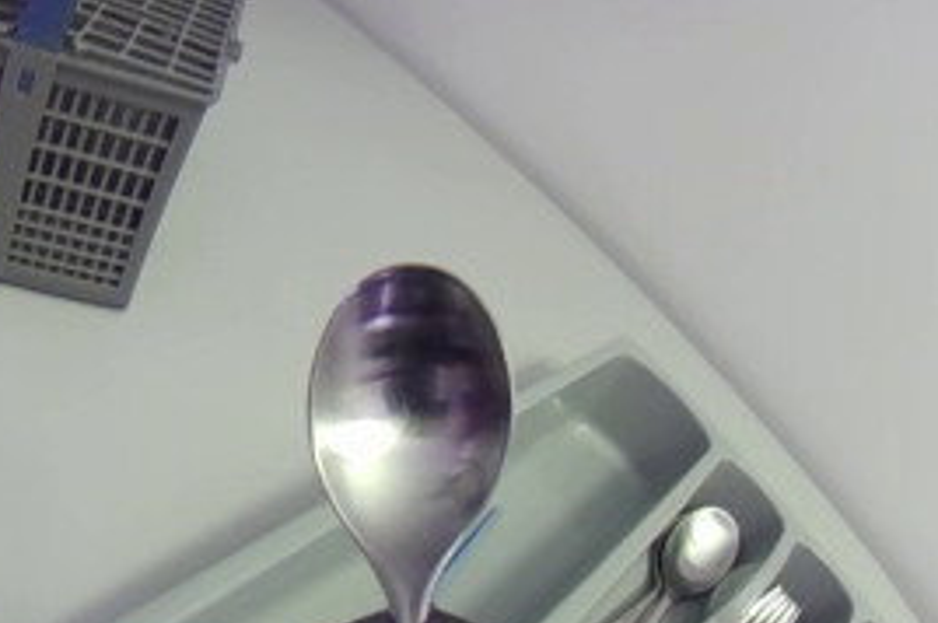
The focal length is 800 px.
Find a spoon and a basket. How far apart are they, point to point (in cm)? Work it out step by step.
Spoon: pixel (407, 365), depth ≈ 10.6 cm
Basket: pixel (26, 141), depth ≈ 27.3 cm
Offset in the image plane ≈ 18.4 cm
Depth offset = 27.3 − 10.6 = 16.7 cm
Distance = √(offset in the image plane² + depth offset²) = √(18.4² + 16.7²) = 24.8 cm
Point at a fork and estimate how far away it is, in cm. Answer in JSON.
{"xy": [768, 621], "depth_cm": 41.2}
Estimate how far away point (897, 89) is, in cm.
50.6
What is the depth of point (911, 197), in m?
0.525
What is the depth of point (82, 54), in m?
0.256
